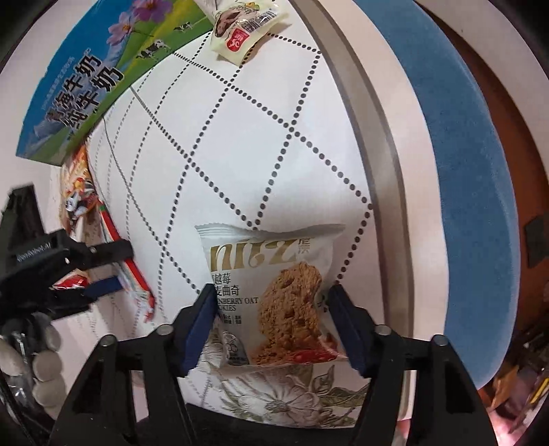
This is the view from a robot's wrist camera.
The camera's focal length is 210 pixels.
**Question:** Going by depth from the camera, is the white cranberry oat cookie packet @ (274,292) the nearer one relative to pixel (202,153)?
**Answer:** Yep

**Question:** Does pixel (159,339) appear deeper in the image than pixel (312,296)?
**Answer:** Nope

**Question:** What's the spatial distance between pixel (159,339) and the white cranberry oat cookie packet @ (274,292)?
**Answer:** Measured point to point, pixel (159,339) and the white cranberry oat cookie packet @ (274,292) are 2.4 in apart.

